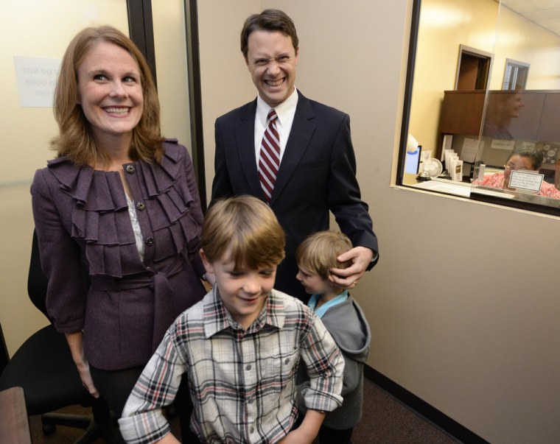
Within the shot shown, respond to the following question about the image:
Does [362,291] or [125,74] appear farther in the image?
[362,291]

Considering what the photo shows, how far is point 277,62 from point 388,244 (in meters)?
1.23

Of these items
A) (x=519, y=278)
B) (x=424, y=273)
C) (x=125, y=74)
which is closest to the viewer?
(x=125, y=74)

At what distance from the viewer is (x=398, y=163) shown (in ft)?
6.57

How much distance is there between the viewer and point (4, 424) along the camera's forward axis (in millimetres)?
879

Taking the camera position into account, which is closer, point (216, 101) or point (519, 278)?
point (519, 278)

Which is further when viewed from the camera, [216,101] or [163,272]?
[216,101]

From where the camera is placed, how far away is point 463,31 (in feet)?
9.49

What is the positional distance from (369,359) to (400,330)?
349mm

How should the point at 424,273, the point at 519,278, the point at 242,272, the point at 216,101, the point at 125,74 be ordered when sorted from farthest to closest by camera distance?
the point at 216,101, the point at 424,273, the point at 519,278, the point at 125,74, the point at 242,272

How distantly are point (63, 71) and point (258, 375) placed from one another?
37.6 inches

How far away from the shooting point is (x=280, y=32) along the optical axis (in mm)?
1227

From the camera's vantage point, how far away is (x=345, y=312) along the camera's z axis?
1308 mm

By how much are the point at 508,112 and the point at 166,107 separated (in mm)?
1908

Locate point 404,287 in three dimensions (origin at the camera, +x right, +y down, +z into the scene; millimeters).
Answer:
(676, 357, 2061)

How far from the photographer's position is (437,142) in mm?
2732

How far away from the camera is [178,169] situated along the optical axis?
3.93 feet

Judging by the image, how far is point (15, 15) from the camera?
6.16ft

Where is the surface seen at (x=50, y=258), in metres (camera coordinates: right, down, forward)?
(-0.64, 0.10, 1.06)

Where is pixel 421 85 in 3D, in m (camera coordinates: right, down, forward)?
(0.92, -0.89, 2.47)

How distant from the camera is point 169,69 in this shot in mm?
2363

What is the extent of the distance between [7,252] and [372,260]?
199 cm

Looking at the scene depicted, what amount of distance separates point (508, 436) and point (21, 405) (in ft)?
6.46
